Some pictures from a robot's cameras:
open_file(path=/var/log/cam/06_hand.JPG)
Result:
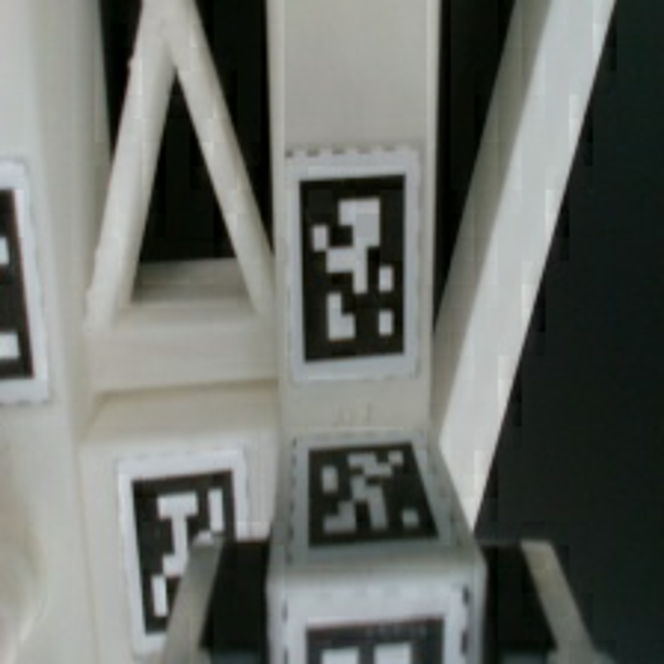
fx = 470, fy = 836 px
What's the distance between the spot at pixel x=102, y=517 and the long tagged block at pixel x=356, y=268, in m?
0.068 m
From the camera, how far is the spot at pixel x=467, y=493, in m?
Maybe 0.174 m.
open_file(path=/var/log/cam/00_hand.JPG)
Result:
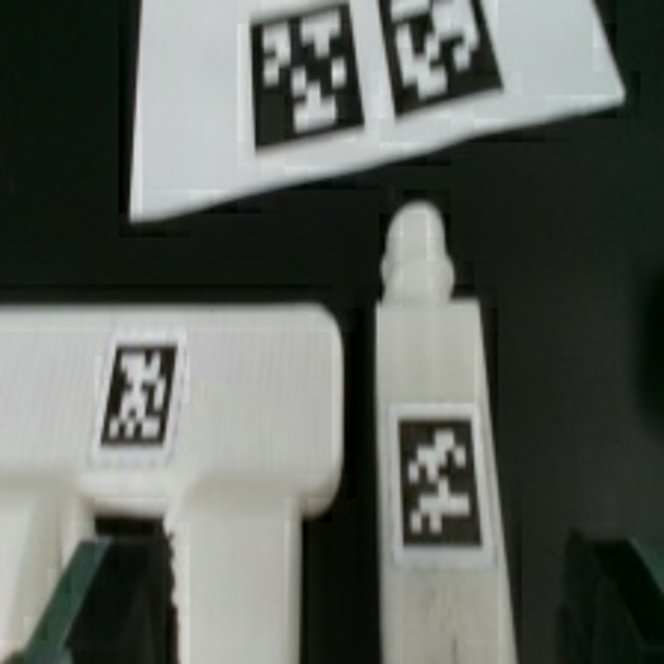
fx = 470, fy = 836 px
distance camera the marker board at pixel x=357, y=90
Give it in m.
About 0.207 m.
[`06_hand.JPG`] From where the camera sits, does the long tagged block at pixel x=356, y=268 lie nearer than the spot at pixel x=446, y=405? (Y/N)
Y
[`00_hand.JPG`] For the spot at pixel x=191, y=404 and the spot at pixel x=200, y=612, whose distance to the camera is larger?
The spot at pixel x=191, y=404 is the farther one.
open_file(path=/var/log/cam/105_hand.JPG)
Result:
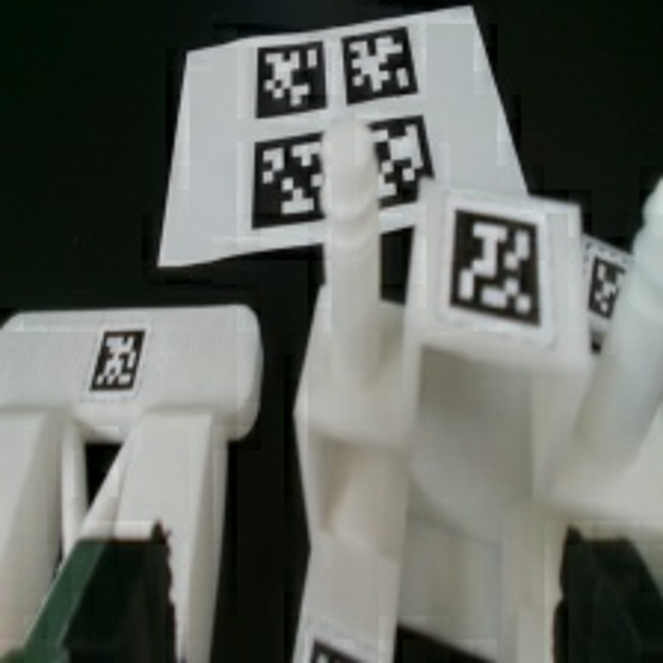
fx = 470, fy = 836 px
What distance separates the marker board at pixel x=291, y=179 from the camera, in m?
I'd say 0.284 m.
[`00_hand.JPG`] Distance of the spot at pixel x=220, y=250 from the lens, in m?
Somewhere near 0.186 m.
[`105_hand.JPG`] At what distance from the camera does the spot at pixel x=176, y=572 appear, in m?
Looks like 0.162 m.
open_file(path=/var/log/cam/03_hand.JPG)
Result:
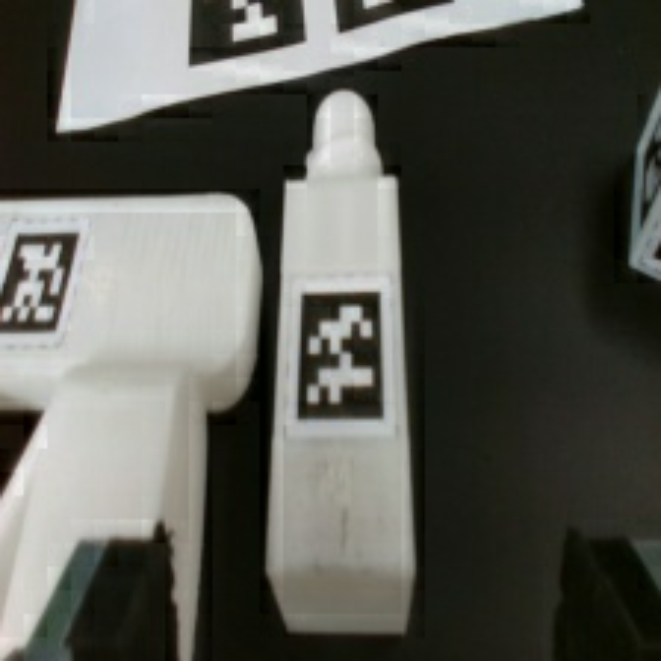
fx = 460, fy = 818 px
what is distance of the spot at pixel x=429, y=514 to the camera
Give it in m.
About 0.127 m.
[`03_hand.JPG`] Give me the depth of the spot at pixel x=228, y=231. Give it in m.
The camera is 0.135 m from the spot at pixel x=228, y=231.
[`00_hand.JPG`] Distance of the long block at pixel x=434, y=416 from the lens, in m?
Estimated at 0.129 m.
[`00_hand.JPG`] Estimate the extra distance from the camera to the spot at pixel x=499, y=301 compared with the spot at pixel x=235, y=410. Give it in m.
0.031 m, approximately.
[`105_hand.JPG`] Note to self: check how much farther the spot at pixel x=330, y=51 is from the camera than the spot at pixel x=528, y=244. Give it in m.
The spot at pixel x=330, y=51 is 0.223 m farther back.
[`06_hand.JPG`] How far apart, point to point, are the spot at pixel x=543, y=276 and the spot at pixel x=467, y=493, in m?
Around 0.059 m.
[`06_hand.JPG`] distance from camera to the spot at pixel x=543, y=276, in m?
That's 0.188 m.
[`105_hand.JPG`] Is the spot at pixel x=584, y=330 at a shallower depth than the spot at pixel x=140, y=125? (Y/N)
Y
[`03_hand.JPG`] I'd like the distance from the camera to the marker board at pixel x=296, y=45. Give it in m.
That's 0.188 m.
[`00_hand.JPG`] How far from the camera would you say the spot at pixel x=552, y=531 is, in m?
0.147 m.
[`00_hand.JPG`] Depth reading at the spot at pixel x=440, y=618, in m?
Maybe 0.113 m.
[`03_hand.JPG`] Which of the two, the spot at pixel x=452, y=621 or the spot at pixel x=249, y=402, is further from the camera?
Looks like the spot at pixel x=249, y=402.
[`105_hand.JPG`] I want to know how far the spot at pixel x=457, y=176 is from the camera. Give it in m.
Maybe 0.275 m.
